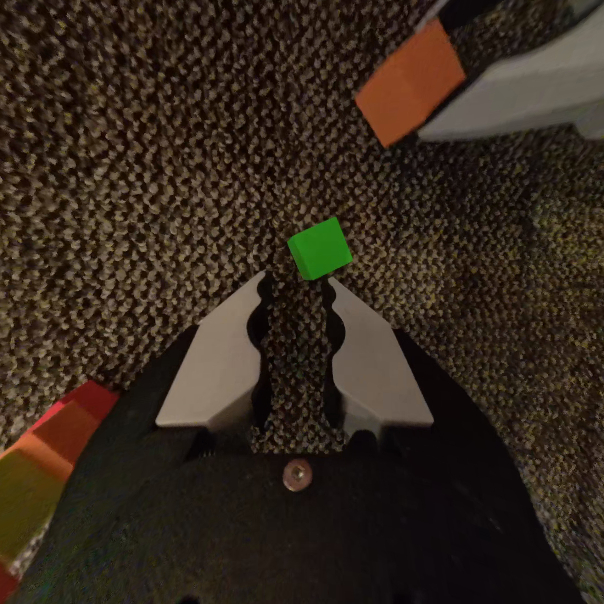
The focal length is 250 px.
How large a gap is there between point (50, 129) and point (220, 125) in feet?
0.269

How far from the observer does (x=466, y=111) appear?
0.285 feet

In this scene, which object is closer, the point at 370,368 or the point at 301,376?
the point at 370,368

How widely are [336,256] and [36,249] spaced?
15.3 centimetres

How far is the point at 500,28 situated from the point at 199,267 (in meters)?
0.249

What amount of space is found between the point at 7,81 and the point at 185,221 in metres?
0.098

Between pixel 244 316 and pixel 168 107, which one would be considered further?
pixel 168 107

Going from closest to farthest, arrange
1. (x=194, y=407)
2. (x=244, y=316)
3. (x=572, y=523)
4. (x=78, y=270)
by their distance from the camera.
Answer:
(x=194, y=407), (x=244, y=316), (x=78, y=270), (x=572, y=523)

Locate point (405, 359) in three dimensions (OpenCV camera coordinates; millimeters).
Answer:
(33, 18, 81)

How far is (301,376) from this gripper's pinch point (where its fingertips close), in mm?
63

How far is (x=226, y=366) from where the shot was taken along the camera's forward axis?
0.079 m

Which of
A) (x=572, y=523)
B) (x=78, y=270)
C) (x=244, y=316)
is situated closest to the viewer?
(x=244, y=316)

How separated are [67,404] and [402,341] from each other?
0.144 metres

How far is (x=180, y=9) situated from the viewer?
0.429 ft

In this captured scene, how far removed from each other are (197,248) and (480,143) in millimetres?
198

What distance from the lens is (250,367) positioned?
7.8 centimetres

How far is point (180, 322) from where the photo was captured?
146mm

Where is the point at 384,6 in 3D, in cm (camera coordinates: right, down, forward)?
(4.9, -17.6, 15.1)

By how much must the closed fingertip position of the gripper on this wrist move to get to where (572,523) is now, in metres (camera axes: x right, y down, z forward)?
(0.235, 0.207, 0.067)

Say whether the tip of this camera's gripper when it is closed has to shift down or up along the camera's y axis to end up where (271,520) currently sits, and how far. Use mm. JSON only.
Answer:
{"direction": "down", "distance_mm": 52}

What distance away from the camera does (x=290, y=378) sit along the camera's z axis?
0.162 m

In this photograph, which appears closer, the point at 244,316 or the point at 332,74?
the point at 244,316

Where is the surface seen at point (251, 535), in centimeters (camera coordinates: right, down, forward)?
(-0.9, 3.9, 4.3)

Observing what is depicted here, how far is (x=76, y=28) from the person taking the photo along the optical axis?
0.123m

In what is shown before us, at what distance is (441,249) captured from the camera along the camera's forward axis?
0.571 feet

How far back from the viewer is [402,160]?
0.163 meters

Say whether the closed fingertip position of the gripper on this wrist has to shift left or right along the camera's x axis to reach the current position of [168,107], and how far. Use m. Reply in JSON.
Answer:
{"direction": "left", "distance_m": 0.071}
